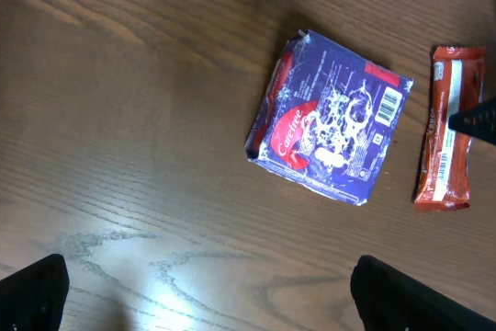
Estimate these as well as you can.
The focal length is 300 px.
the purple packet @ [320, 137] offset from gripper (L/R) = right by 9.7cm
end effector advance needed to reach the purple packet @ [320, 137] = 17.5cm
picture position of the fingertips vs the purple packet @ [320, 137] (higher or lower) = lower
